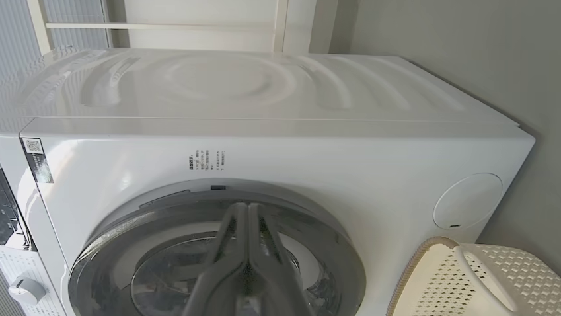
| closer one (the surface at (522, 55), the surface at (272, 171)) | surface at (272, 171) |
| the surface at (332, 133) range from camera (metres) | 0.405 |
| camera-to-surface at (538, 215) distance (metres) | 0.468 |
